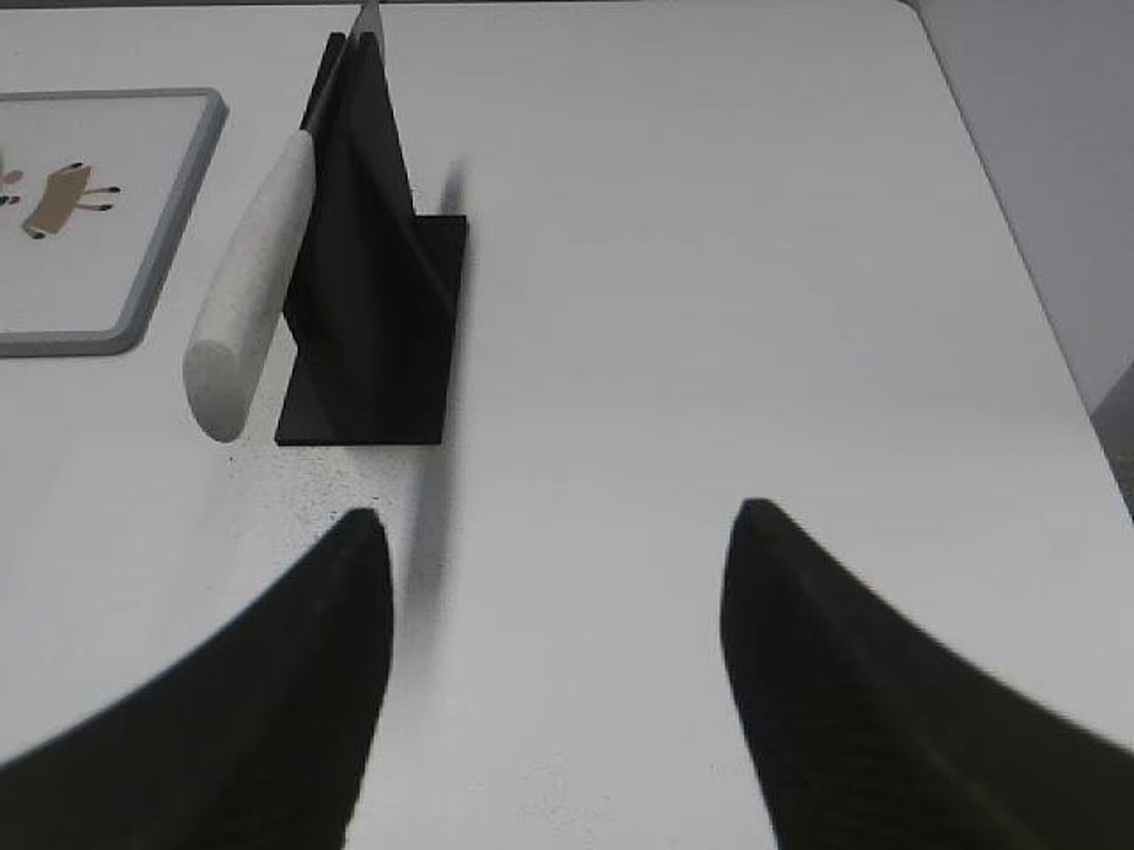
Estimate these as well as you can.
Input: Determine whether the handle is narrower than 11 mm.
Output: Nope
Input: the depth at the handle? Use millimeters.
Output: 274 mm
